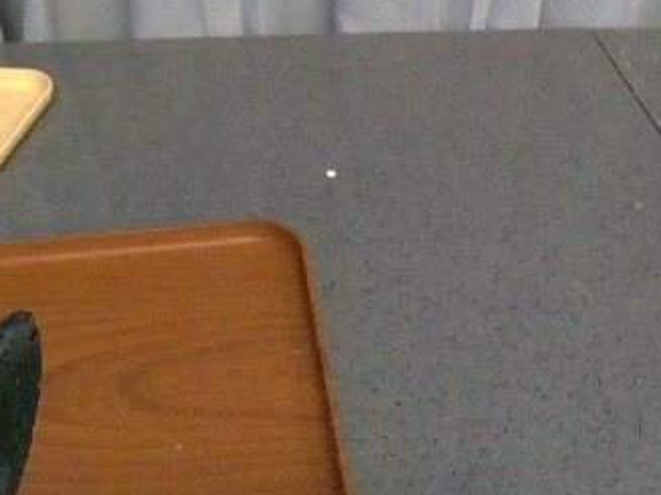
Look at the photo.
Relative to the gripper, how far over to the left or right is the brown wood-grain tray located at (189, 469) in mm? Roughly is fine. Reply in plain English. Answer: Looks like 61mm to the left.
Distance the end effector must still advance to come level with the brown wood-grain tray located at (189, 469) in mm? Roughly is fine. Reply in plain English. Answer: 160mm forward.
